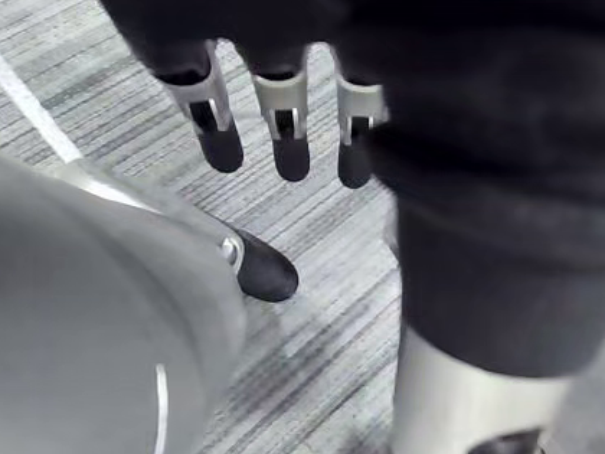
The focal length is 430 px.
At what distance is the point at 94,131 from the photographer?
54.1 centimetres

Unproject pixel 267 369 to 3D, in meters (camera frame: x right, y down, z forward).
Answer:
(-0.046, 0.187, 0.563)

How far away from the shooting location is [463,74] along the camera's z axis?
42 millimetres

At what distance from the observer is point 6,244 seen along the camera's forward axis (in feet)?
0.403

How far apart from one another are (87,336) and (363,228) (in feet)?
1.645

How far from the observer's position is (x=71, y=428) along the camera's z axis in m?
0.120

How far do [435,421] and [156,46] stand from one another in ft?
0.260

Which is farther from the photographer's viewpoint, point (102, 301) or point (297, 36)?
point (102, 301)

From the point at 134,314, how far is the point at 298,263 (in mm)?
432

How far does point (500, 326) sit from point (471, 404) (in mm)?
18

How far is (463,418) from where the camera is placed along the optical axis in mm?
69

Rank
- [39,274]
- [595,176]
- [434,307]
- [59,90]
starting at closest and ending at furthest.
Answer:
[595,176] → [434,307] → [39,274] → [59,90]

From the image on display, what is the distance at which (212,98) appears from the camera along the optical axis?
0.432 ft

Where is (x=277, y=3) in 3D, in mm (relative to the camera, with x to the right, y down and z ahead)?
(-3, -28, 58)

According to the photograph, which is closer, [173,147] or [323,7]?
[323,7]

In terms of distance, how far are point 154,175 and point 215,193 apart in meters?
0.073

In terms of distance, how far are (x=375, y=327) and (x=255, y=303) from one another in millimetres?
173

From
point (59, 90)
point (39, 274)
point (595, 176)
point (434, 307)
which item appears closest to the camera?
point (595, 176)

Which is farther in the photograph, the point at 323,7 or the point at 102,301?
the point at 102,301

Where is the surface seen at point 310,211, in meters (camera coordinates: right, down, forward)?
(0.012, -0.021, 0.595)

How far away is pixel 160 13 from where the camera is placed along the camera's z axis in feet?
0.220

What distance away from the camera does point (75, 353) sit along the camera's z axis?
129 mm

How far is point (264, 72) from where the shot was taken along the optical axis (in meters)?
0.104
